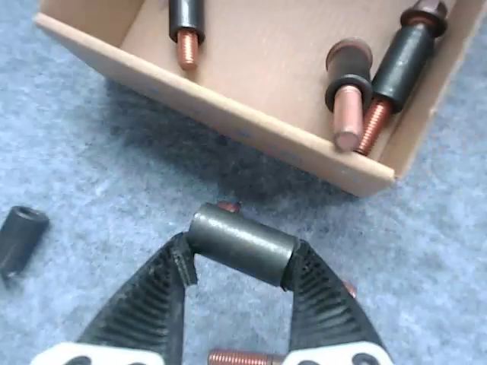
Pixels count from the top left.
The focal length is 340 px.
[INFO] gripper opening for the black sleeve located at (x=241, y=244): 0.017 m
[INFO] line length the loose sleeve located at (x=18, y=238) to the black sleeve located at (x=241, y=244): 0.123 m
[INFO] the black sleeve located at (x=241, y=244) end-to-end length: 0.035 m
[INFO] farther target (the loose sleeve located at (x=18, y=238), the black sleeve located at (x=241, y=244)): The loose sleeve
